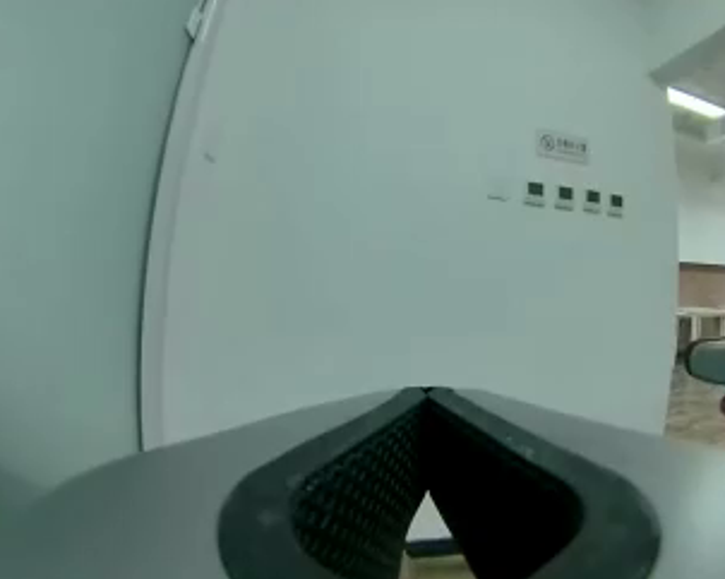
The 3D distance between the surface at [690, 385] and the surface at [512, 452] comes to 4.764 metres.
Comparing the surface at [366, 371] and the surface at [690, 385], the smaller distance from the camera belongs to the surface at [366, 371].
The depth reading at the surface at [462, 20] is 1.117 metres.
